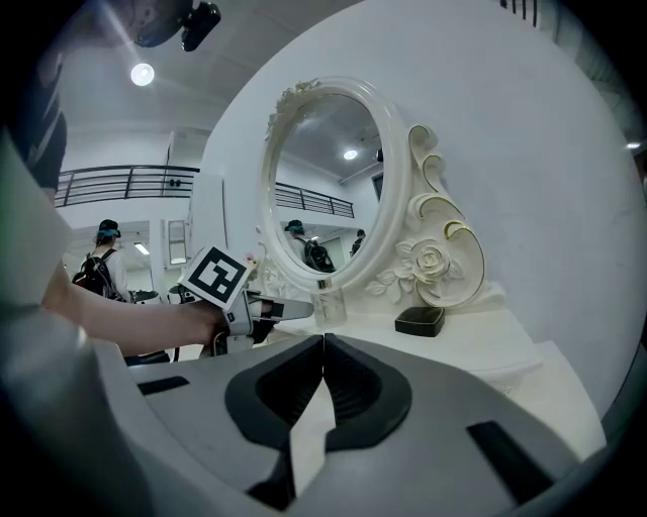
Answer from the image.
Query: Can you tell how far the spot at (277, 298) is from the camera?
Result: roughly 20.5 cm
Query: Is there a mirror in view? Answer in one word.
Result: Yes
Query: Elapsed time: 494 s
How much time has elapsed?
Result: 494 s
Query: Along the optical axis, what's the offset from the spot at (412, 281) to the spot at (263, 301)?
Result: roughly -4.6 cm
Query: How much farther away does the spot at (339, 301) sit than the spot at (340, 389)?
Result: roughly 21.2 cm
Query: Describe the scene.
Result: A gripper faces a white vanity with an oval mirror decorated with carved flowers and scrolls. A small dark box sits on the vanity top, and an arm at the left reaches in with a device bearing a black-and-white square marker. Behind it, a person wearing a backpack stands in a bright room with a railed upper level.
